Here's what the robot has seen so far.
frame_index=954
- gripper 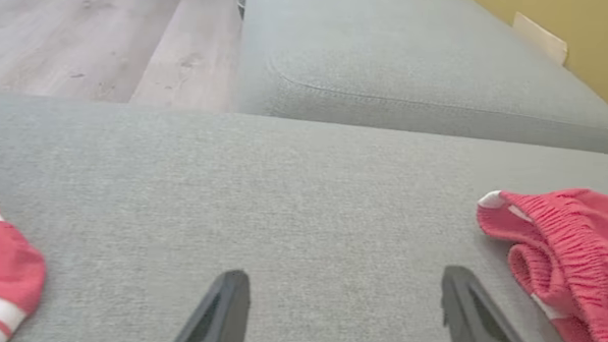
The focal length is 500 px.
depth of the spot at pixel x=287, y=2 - 92 centimetres
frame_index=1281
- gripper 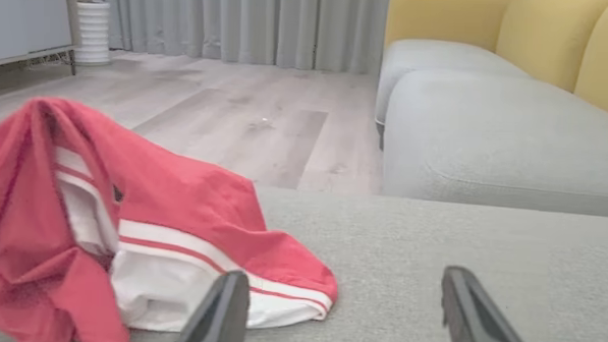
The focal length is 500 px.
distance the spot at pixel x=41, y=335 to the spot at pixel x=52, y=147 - 11 centimetres
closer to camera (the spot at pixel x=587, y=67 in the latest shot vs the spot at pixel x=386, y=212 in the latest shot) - The spot at pixel x=386, y=212 in the latest shot
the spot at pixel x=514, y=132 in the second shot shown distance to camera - 89 centimetres
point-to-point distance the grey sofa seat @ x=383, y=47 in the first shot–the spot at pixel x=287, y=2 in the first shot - 27 centimetres
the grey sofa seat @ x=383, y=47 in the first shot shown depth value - 72 centimetres
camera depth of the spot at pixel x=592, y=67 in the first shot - 88 centimetres
